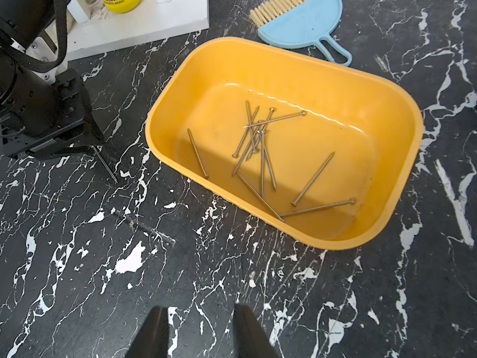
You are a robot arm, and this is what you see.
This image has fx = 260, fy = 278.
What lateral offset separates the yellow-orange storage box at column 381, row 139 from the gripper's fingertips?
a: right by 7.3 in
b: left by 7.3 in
a: right by 7.3 in
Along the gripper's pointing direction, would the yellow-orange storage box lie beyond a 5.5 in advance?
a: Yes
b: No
a: Yes
